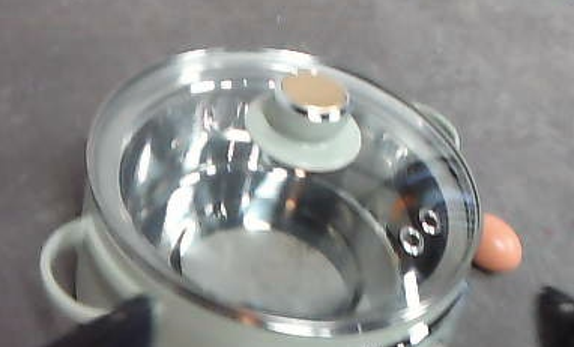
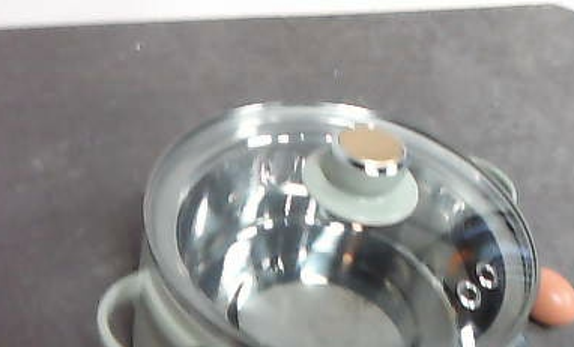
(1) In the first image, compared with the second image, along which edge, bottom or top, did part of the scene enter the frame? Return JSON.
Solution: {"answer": "bottom"}
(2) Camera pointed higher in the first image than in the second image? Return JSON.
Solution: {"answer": "no"}
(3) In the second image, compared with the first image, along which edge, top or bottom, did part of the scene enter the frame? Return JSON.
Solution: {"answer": "top"}
